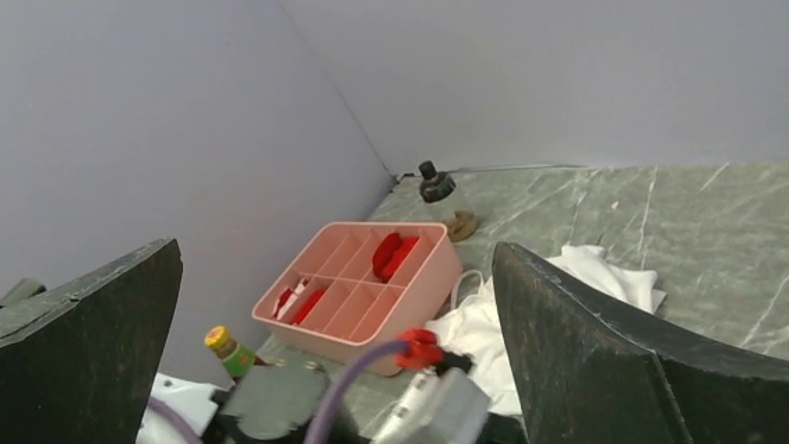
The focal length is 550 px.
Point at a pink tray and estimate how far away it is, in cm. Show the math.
Pixel: (362, 313)
Opposite edges: (309, 351), (420, 223)
Size in the image = sqrt((420 - 309)**2 + (351 - 223)**2) = 169 px
Actual size ~ 26.3 cm
Depth = focal length * actual size / size in the image = 550 * 26.3 / 169 = 85.6 cm
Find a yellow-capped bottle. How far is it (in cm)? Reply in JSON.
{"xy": [235, 356], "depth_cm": 72.2}
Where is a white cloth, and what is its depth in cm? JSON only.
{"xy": [468, 328], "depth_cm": 70.7}
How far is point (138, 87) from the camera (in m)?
0.91
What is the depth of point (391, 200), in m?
1.17
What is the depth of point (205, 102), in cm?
98.5
